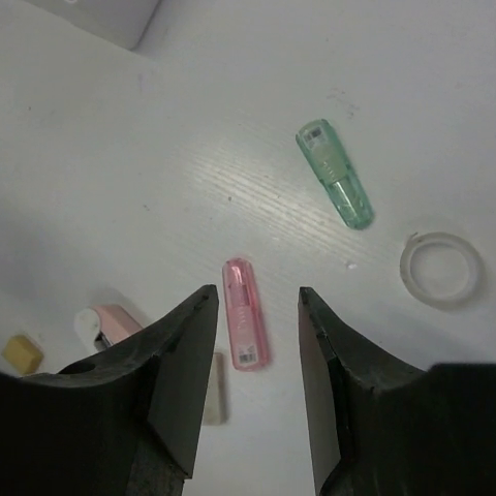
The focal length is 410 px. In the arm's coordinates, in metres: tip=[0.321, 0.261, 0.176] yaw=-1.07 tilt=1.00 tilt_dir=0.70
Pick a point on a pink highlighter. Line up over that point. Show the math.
Pink highlighter: at (244, 329)
Going straight down, the gripper lands at: (329, 292)
Gap right in the picture ≈ -0.063 m
Gap up in the picture ≈ -0.028 m
Picture right, in the arm's axes = (cos(yaw), sin(yaw)) = (cos(-1.07), sin(-1.07)) = (0.480, -0.877)
Picture up, in the arm's axes = (-sin(yaw), cos(yaw)) = (0.877, 0.480)
Move = gap right * picture right + gap up * picture up = -0.063 * (0.480, -0.877) + (-0.028) * (0.877, 0.480) = (-0.055, 0.042) m
Target = tip + move = (0.321, 0.261) + (-0.055, 0.042) = (0.266, 0.303) m
Distance to move = sqrt((-0.055)^2 + 0.042^2) = 0.069 m
Already lined up (within 0.02 m)? 0.069 >= 0.02, so no
